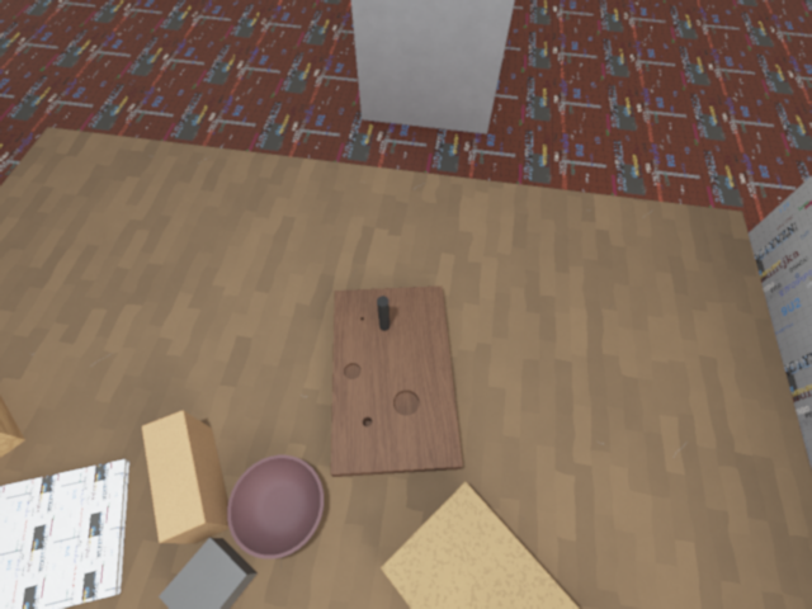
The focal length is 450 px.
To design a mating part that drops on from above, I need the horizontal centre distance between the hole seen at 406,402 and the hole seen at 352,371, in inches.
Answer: 2.8 inches
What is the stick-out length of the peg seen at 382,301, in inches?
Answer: 2.4 inches
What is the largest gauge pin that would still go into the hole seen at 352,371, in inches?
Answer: 0.8 inches
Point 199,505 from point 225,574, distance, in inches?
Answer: 2.7 inches
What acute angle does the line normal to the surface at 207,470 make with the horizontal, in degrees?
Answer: 0°
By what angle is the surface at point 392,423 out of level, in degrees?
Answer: 0°
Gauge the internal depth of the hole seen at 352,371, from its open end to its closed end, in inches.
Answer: 0.3 inches
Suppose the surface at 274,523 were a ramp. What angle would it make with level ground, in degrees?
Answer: 0°
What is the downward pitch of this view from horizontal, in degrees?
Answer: 61°
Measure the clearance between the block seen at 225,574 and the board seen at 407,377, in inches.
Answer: 4.3 inches
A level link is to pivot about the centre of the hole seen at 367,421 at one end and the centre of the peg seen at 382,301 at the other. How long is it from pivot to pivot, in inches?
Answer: 4.5 inches
